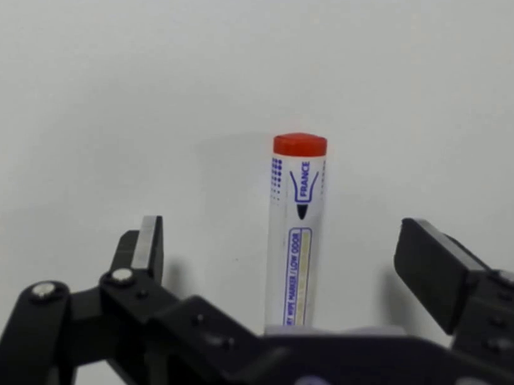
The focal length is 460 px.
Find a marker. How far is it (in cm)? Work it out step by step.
Position in the image: (298, 148)
Edges: (268, 230), (319, 233)
Size in the image = √((319 − 268)² + (233 − 230)²) = 51 px
Real size ≈ 1.9 cm
Depth = focal length × real size / size in the image = 460 × 1.9 / 51 = 17.1 cm
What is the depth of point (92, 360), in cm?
11.7
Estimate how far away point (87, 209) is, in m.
0.183
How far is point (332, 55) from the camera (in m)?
0.172
